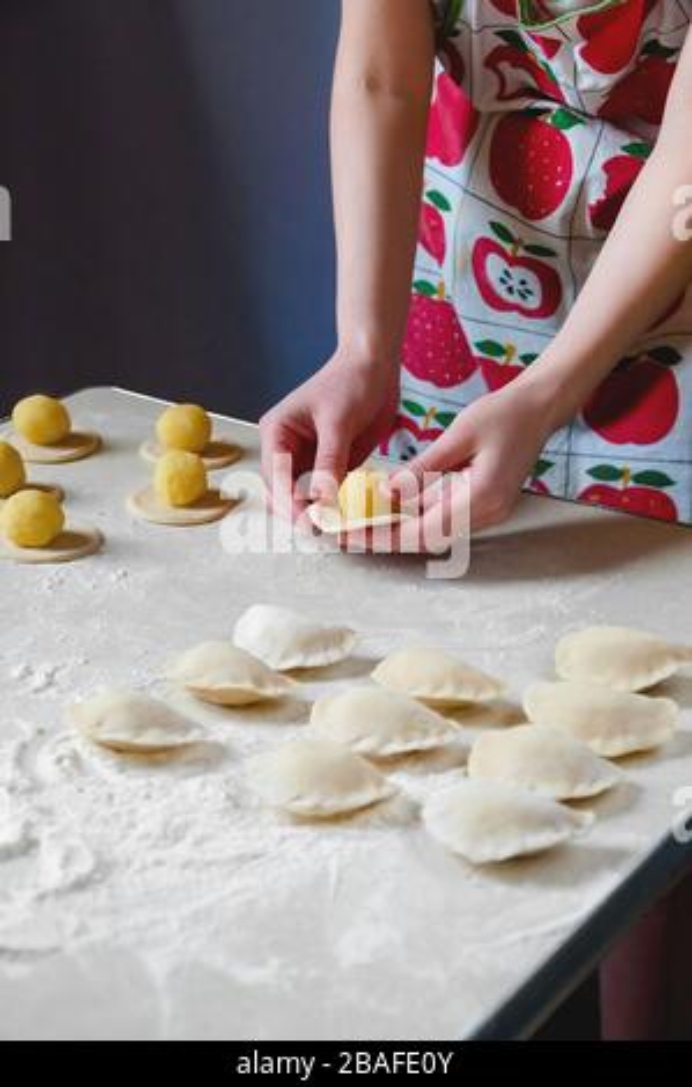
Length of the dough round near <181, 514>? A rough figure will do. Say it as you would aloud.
Seven centimetres.
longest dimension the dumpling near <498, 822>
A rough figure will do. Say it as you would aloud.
Nine centimetres.
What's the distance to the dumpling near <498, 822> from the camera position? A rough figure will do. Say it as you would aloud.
One hundred thirty-three centimetres.
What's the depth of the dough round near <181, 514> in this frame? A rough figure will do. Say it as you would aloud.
One hundred sixty-eight centimetres.
